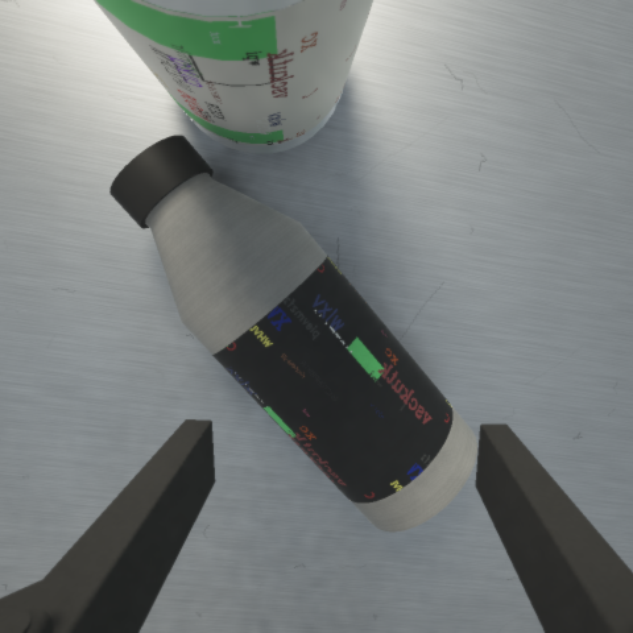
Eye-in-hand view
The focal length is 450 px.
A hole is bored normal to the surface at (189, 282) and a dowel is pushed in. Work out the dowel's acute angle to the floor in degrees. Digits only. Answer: 51
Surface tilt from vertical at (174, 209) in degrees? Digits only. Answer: 66
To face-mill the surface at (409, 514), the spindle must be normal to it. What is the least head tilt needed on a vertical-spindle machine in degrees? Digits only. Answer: 20
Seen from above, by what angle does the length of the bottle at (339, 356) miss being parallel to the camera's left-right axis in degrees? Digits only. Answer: 50
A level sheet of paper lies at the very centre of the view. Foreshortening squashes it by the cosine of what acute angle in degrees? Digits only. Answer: 10
